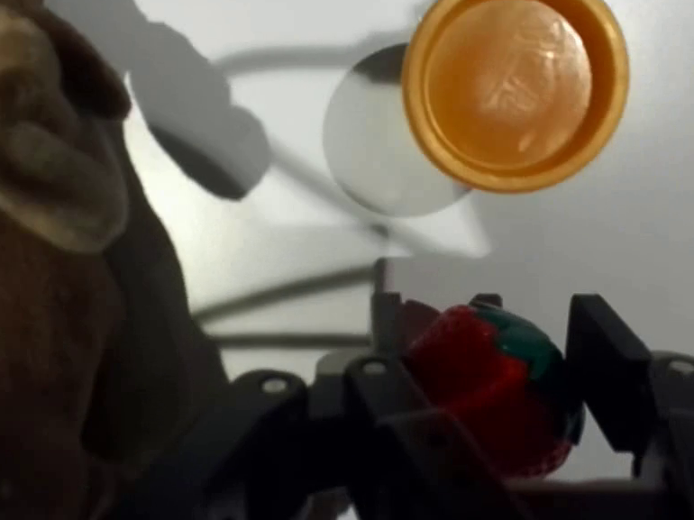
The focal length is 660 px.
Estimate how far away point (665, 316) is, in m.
0.21
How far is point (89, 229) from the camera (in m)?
0.13
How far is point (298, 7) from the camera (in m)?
0.20
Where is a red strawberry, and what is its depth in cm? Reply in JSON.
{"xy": [473, 376], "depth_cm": 14.6}
